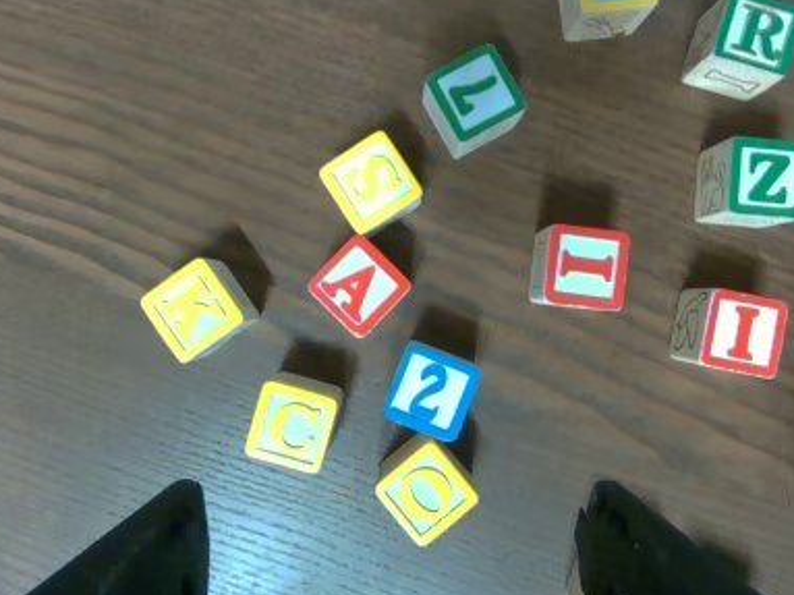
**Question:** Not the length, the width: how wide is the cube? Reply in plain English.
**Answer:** The cube is roughly 1.2 in across.

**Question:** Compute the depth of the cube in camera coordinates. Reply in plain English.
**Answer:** From where the picture was taken, the cube is about 10.1 in away.

